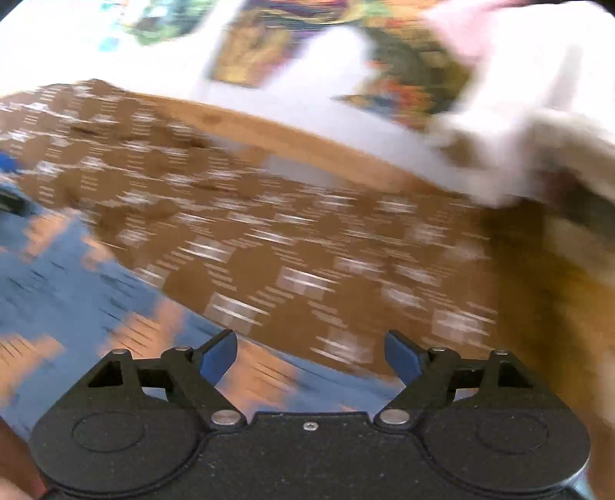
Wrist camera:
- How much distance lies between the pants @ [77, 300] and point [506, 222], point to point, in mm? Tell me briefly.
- As the crow flies, the pants @ [77, 300] to point [506, 222] is 463 millimeters.
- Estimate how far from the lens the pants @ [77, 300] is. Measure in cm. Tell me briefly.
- The pants @ [77, 300] appears at a camera distance of 17 centimeters.
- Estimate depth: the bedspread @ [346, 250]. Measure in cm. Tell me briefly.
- The z-distance from the camera to the bedspread @ [346, 250] is 30 centimeters.
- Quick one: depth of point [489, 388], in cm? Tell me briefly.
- The camera sees point [489, 388] at a depth of 6 centimeters.
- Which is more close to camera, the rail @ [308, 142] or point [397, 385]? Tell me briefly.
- Comparing the rail @ [308, 142] and point [397, 385], the smaller distance from the camera belongs to point [397, 385].
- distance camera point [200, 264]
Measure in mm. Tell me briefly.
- The estimated depth of point [200, 264] from the camera is 242 millimeters.
